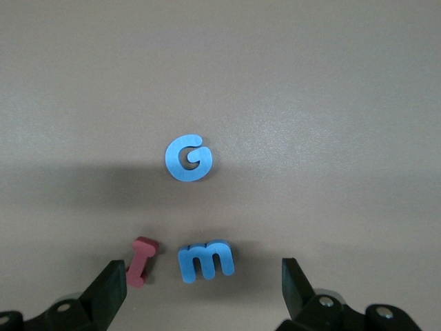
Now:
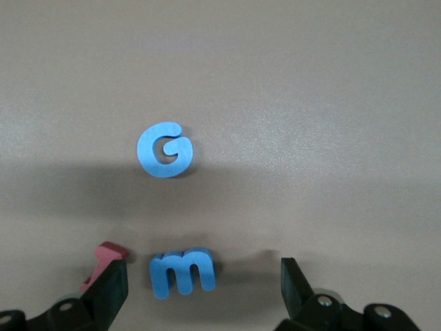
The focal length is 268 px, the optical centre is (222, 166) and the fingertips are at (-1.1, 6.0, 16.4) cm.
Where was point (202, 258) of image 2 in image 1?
[222, 249]
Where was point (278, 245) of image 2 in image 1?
[286, 236]
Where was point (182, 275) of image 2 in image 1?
[206, 263]
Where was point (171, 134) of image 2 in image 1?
[194, 144]
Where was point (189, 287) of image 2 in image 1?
[212, 272]
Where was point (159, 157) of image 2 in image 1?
[184, 164]
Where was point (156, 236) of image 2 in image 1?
[181, 230]
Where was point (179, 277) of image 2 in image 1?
[203, 265]
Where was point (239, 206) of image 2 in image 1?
[252, 203]
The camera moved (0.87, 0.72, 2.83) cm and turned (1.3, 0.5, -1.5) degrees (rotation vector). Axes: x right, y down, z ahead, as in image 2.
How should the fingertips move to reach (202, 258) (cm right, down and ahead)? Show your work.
Same point in image 1: (222, 249)
Lens distortion: small, but the parallax is too slight for a reliable depth
Depth by eye: about 15.2 cm
Right of the camera = (x - centre x) * depth / focal length = (202 - 222) * 15.2 / 268 = -1.1 cm
Down from the camera = (y - centre y) * depth / focal length = (258 - 166) * 15.2 / 268 = 5.2 cm
Offset = (right, down, depth) - fingertips = (-1.1, 5.2, 15.2) - (-1.1, 6.0, 16.4) = (0.0, -0.8, -1.2) cm
Between the fingers? yes
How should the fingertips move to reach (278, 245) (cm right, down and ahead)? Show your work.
Same point in image 1: (286, 236)
Lens distortion: small
Without the rotation = (286, 236) rotated by (-1.3, -0.5, 1.5) degrees = (282, 244)
Shift in x = 282 - 278 = 4 px, too small to triangulate
Depth by eye: about 16.0 cm
Right of the camera = (x - centre x) * depth / focal length = (278 - 222) * 16.0 / 268 = 3.3 cm
Down from the camera = (y - centre y) * depth / focal length = (245 - 166) * 16.0 / 268 = 4.7 cm
Offset = (right, down, depth) - fingertips = (3.3, 4.7, 16.0) - (-1.1, 6.0, 16.4) = (4.4, -1.3, -0.4) cm
Between the fingers? maybe
